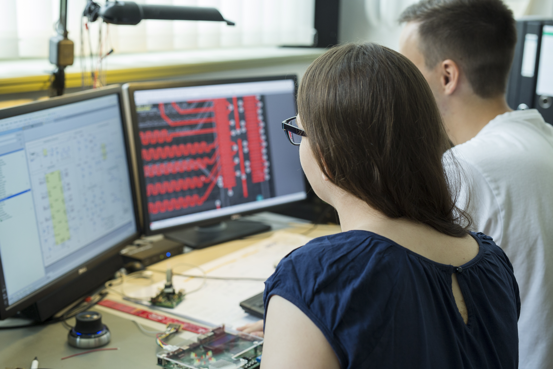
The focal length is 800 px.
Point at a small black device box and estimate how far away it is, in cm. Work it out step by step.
Position in the image: (151, 252)
Opposite edges: (121, 256), (183, 247)
Apparent span = √((183 - 121)² + (256 - 247)²) = 63 px
True span ≈ 15.8 cm
Depth = focal length · true span / apparent span = 800 · 15.8 / 63 = 200.6 cm
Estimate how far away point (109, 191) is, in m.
1.889
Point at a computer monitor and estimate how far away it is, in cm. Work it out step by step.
Position in the image: (212, 153)
Opposite edges: (139, 191), (295, 112)
Apparent span = √((295 - 139)² + (191 - 112)²) = 175 px
True span ≈ 47.0 cm
Depth = focal length · true span / apparent span = 800 · 47.0 / 175 = 214.9 cm
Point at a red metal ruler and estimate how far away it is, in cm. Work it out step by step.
Position in the image: (153, 316)
Opposite edges: (98, 302), (208, 331)
Apparent span = √((208 - 98)² + (331 - 302)²) = 114 px
True span ≈ 25.1 cm
Depth = focal length · true span / apparent span = 800 · 25.1 / 114 = 176.1 cm
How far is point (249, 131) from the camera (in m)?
2.193
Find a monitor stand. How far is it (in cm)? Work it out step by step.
Position in the image: (217, 233)
Opposite edges: (166, 237), (270, 226)
Apparent span = √((270 - 166)² + (237 - 226)²) = 105 px
True span ≈ 29.1 cm
Depth = focal length · true span / apparent span = 800 · 29.1 / 105 = 221.7 cm
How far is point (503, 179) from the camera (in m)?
1.729
